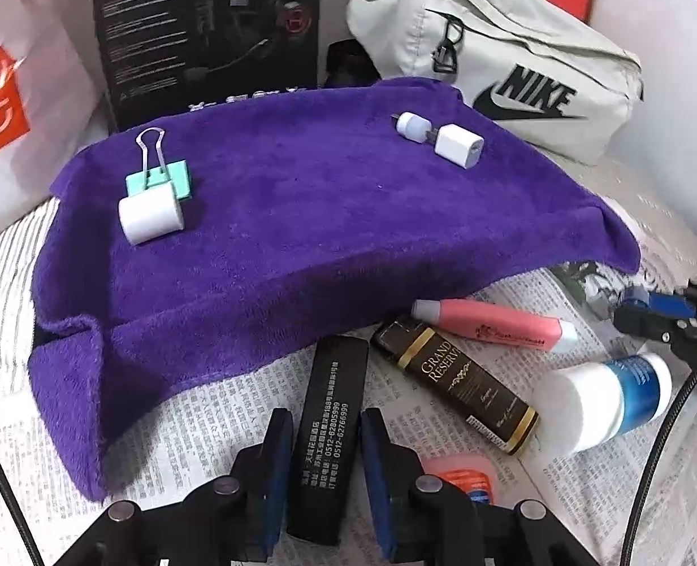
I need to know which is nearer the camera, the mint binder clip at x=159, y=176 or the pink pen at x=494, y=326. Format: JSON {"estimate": "pink pen"}
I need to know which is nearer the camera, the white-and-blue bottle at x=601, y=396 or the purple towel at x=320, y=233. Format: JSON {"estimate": "white-and-blue bottle"}
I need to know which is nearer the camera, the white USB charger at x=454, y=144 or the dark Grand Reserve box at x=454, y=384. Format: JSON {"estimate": "dark Grand Reserve box"}
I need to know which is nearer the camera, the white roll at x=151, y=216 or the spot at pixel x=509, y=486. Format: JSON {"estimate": "spot at pixel x=509, y=486"}
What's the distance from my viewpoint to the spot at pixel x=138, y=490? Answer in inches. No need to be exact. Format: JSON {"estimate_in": 4}
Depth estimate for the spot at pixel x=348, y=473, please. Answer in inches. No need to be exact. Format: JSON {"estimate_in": 4}
